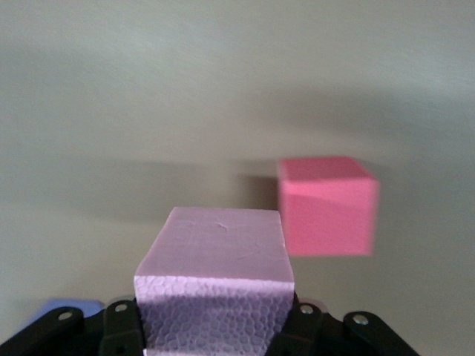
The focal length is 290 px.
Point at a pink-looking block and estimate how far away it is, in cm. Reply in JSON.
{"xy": [329, 194], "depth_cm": 19.8}
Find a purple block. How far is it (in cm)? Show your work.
Pixel: (213, 279)
Opposite edges: (134, 281), (293, 281)
Apparent size = 293 - 134 = 159 px
Actual size ≈ 6.1 cm
Distance from the camera = focal length * actual size / apparent size = 290 * 6.1 / 159 = 11.1 cm
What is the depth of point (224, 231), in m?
0.142
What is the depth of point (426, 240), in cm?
26.8
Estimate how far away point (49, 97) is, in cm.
24.9
